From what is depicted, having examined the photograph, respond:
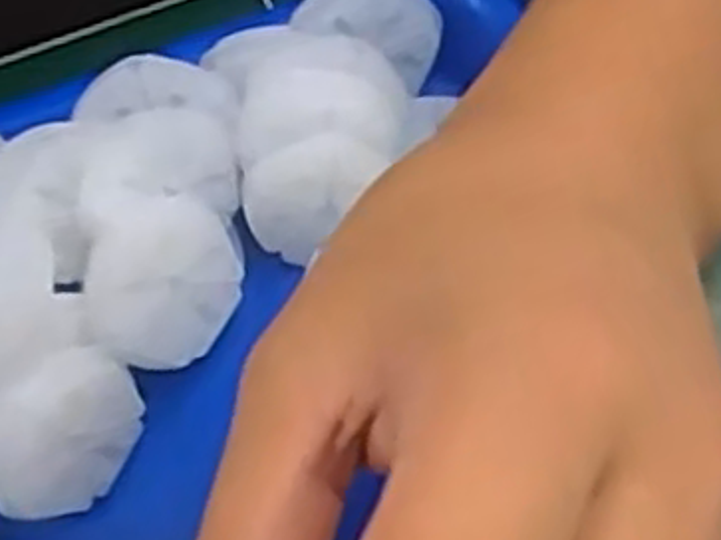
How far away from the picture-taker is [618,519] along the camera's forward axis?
16.2 cm

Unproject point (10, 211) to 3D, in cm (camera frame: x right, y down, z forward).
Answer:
(-7.5, -1.3, 28.4)

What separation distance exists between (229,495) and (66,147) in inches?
4.46

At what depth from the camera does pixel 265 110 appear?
0.293m

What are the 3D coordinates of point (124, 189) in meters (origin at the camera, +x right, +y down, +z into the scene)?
(-0.052, -0.018, 0.286)

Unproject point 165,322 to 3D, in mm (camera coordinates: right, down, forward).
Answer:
(-42, 12, 286)

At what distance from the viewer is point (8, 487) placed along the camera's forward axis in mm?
273

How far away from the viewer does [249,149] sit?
11.67 inches

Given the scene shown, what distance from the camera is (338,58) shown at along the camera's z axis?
11.26 inches

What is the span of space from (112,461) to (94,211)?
2.22 inches

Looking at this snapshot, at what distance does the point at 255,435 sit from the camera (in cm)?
20.6

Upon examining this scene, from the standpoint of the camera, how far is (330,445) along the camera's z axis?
7.85 inches

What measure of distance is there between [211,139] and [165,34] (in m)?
0.074

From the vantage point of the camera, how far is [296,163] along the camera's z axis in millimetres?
291

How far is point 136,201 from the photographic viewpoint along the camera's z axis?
286 mm
